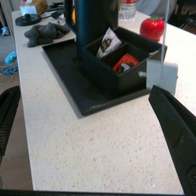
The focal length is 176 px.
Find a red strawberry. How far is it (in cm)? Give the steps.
Location: (151, 27)
Opposite edges: (140, 25), (163, 31)
Span in the image = √((163 - 140)² + (31 - 25)²) = 24 px
Real span ≈ 7.6 cm
Depth = focal length × real span / span in the image = 176 × 7.6 / 24 = 55.7 cm
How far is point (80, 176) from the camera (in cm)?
26.6
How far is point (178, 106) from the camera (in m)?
0.103
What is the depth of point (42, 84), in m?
0.486
